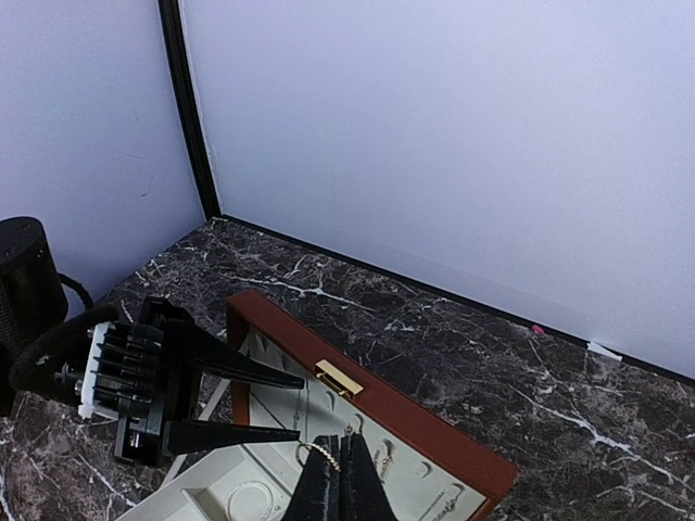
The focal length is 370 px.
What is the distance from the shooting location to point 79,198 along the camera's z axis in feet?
1.889

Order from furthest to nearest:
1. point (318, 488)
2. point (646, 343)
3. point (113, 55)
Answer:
point (113, 55) → point (646, 343) → point (318, 488)

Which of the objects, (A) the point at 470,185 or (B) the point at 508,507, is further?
(A) the point at 470,185

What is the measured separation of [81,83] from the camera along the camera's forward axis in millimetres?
501

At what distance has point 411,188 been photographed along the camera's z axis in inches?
21.31

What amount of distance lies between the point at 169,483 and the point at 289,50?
0.600 meters

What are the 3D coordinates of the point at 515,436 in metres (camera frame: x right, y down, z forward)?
(0.213, 0.210, 0.377)

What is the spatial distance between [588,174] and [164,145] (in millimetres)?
761

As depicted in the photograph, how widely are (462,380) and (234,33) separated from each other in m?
0.660

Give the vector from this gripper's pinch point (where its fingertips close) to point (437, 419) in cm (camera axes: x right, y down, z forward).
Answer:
(5.6, 3.7, 9.9)

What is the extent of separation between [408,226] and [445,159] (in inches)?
5.32

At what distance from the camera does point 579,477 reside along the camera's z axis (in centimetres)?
31.8

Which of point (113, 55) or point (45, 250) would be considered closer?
point (45, 250)

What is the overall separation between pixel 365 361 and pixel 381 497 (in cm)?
43.4

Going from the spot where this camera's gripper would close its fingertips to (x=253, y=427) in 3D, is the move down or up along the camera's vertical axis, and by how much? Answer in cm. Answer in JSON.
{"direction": "down", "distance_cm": 4.2}

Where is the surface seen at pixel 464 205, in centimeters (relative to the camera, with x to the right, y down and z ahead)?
(18.1, -7.9, 50.6)

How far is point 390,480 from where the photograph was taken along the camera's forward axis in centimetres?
22.7

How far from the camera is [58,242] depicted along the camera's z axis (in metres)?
0.561

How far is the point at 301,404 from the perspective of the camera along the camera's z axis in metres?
0.273

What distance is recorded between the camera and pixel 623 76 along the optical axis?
0.952ft

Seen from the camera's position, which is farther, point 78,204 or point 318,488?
point 78,204

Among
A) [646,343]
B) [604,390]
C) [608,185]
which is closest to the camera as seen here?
[608,185]

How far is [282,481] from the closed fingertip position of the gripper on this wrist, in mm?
271

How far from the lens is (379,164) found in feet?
1.803

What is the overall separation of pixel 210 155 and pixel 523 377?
2.413 ft

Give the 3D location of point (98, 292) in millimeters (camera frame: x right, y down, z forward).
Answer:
(-497, 65, 663)

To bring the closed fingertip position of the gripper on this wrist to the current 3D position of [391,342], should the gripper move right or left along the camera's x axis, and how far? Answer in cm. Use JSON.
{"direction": "right", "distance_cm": 7.6}
